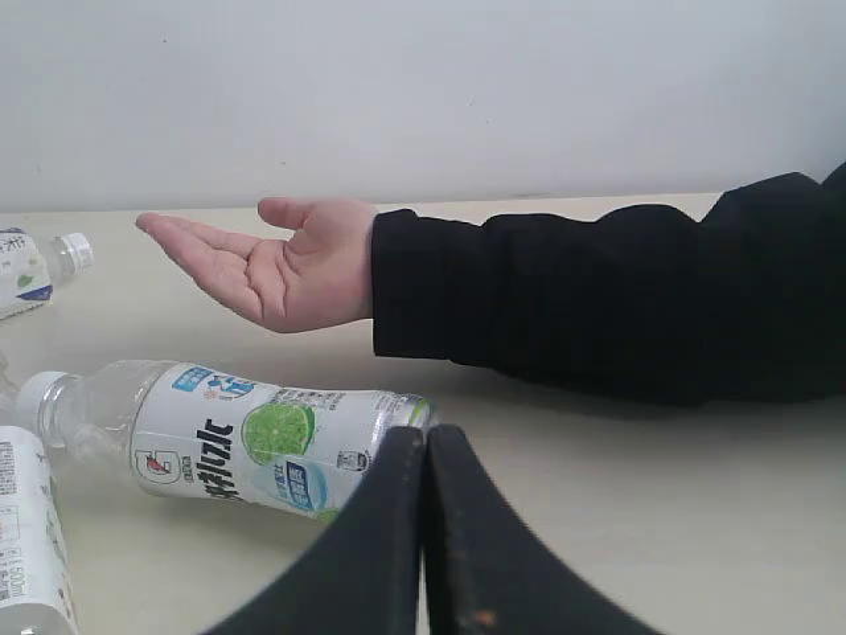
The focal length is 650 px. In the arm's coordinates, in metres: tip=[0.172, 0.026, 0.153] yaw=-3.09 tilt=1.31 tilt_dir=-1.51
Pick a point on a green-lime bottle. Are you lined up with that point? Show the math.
Green-lime bottle: pixel (231, 437)
Going straight down, the gripper lands: below the image
Error right in the image ≈ -0.093 m
Error up in the image ≈ 0.131 m
Image right, in the arm's axes = (cos(yaw), sin(yaw)) = (cos(-3.09), sin(-3.09)) = (-0.999, -0.052)
Image up, in the arm's axes = (-sin(yaw), cos(yaw)) = (0.052, -0.999)
Move = error right * image right + error up * image up = -0.093 * (-0.999, -0.052) + 0.131 * (0.052, -0.999) = (0.100, -0.126) m
New position = tip + move = (0.172, 0.026) + (0.100, -0.126) = (0.272, -0.100) m
Distance to move = sqrt(0.100^2 + (-0.126)^2) = 0.161 m
Lined up (within 0.02 m)? 0.161 >= 0.02, so no
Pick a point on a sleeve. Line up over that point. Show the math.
Sleeve: pixel (595, 304)
Going straight down, the gripper lands: below the image
Error right in the image ≈ 0.088 m
Error up in the image ≈ 0.197 m
Image right, in the arm's axes = (cos(yaw), sin(yaw)) = (cos(-3.09), sin(-3.09)) = (-0.999, -0.052)
Image up, in the arm's axes = (-sin(yaw), cos(yaw)) = (0.052, -0.999)
Move = error right * image right + error up * image up = 0.088 * (-0.999, -0.052) + 0.197 * (0.052, -0.999) = (-0.078, -0.201) m
New position = tip + move = (0.172, 0.026) + (-0.078, -0.201) = (0.094, -0.175) m
Distance to move = sqrt((-0.078)^2 + (-0.201)^2) = 0.216 m
Lined up already (within 0.02 m)? 0.216 >= 0.02, so no
